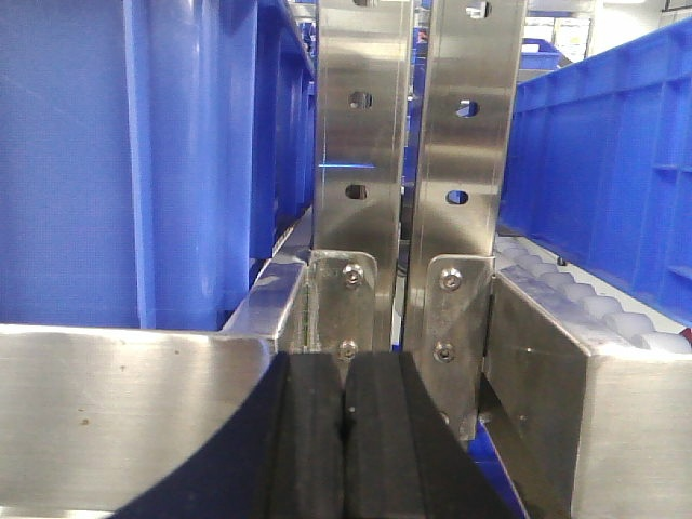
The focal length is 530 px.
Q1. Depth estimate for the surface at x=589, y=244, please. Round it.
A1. The surface at x=589, y=244 sits about 39 centimetres away.

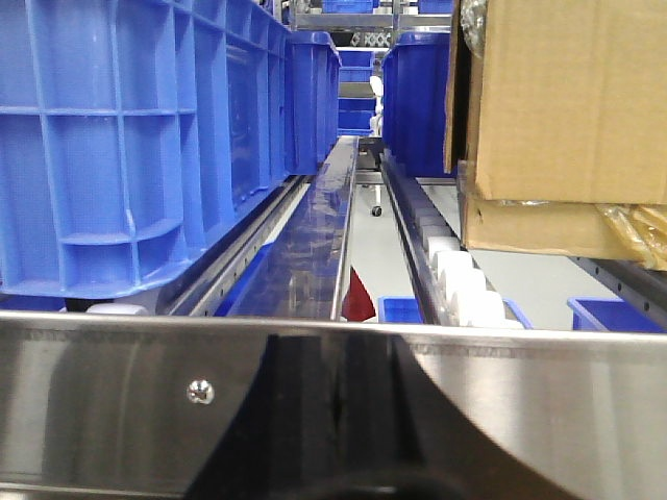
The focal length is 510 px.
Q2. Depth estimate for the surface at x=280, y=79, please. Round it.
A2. The surface at x=280, y=79 sits about 59 centimetres away.

